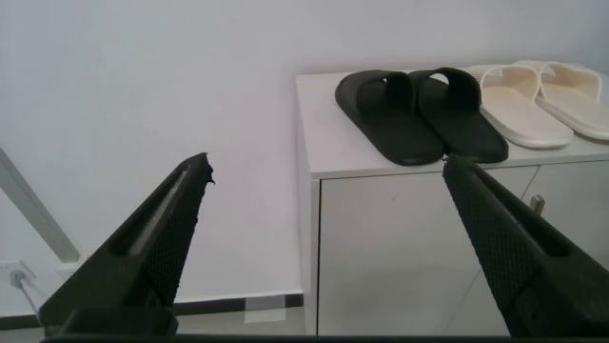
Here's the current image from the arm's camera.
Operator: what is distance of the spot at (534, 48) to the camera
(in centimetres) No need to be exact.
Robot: ~61 cm.
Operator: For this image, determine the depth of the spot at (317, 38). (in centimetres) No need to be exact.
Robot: ~55 cm.
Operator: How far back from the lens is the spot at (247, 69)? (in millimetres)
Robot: ~571 mm.
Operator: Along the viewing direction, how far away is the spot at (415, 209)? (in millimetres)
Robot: ~384 mm.
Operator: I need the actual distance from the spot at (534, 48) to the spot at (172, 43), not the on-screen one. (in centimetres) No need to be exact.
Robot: ~70 cm.
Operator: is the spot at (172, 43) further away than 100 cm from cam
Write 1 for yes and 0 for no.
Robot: 0
